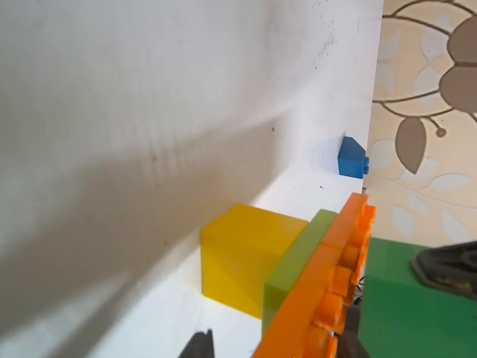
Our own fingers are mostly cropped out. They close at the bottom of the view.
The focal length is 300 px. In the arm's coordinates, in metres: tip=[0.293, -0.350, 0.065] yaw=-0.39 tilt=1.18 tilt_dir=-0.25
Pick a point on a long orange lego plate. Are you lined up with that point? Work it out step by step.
Long orange lego plate: at (294, 330)
Where the gripper would land if it went straight down: (161, 306)
Gap right in the image ~ -0.008 m (measured in the arm's xy plane; from this camera angle, the point appears right of the landing spot)
Gap up in the image ~ 0.017 m (measured in the arm's xy plane; from this camera angle, the point appears below the landing spot)
Image right, in the arm's axes = (cos(yaw), sin(yaw)) = (cos(-0.39), sin(-0.39)) = (0.925, -0.380)
Image up, in the arm's axes = (-sin(yaw), cos(yaw)) = (0.380, 0.925)
Move = gap right * image right + gap up * image up = -0.008 * (0.925, -0.380) + 0.017 * (0.380, 0.925) = (-0.001, 0.019) m
New position = tip + move = (0.293, -0.350) + (-0.001, 0.019) = (0.292, -0.331) m
Distance to move = sqrt((-0.001)**2 + 0.019**2) = 0.019 m
Lined up (within 0.02 m)? 0.019 < 0.02, so yes
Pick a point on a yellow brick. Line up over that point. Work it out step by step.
Yellow brick: at (242, 258)
Where the gripper would land if it went straight down: (161, 306)
Gap right in the image ~ 0.025 m
Gap up in the image ~ 0.009 m
Image right, in the arm's axes = (cos(yaw), sin(yaw)) = (cos(-0.39), sin(-0.39)) = (0.925, -0.380)
Image up, in the arm's axes = (-sin(yaw), cos(yaw)) = (0.380, 0.925)
Move = gap right * image right + gap up * image up = 0.025 * (0.925, -0.380) + 0.009 * (0.380, 0.925) = (0.027, -0.001) m
New position = tip + move = (0.293, -0.350) + (0.027, -0.001) = (0.320, -0.351) m
Distance to move = sqrt(0.027**2 + (-0.001)**2) = 0.027 m
Already lined up (within 0.02 m)? 0.027 >= 0.02, so no
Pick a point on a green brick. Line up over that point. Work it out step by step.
Green brick: at (420, 319)
Where the gripper would land if it went straight down: (161, 306)
Gap right in the image ~ 0.026 m
Gap up in the image ~ 0.003 m
Image right, in the arm's axes = (cos(yaw), sin(yaw)) = (cos(-0.39), sin(-0.39)) = (0.925, -0.380)
Image up, in the arm's axes = (-sin(yaw), cos(yaw)) = (0.380, 0.925)
Move = gap right * image right + gap up * image up = 0.026 * (0.925, -0.380) + 0.003 * (0.380, 0.925) = (0.025, -0.007) m
New position = tip + move = (0.293, -0.350) + (0.025, -0.007) = (0.318, -0.357) m
Distance to move = sqrt(0.025**2 + (-0.007)**2) = 0.026 m
Already lined up (within 0.02 m)? 0.026 >= 0.02, so no
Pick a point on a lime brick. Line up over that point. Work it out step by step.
Lime brick: at (289, 265)
Where the gripper would land if it went straight down: (161, 306)
Gap right in the image ~ 0.021 m
Gap up in the image ~ 0.014 m
Image right, in the arm's axes = (cos(yaw), sin(yaw)) = (cos(-0.39), sin(-0.39)) = (0.925, -0.380)
Image up, in the arm's axes = (-sin(yaw), cos(yaw)) = (0.380, 0.925)
Move = gap right * image right + gap up * image up = 0.021 * (0.925, -0.380) + 0.014 * (0.380, 0.925) = (0.025, 0.005) m
New position = tip + move = (0.293, -0.350) + (0.025, 0.005) = (0.318, -0.345) m
Distance to move = sqrt(0.025**2 + 0.005**2) = 0.025 m
Already lined up (within 0.02 m)? 0.025 >= 0.02, so no
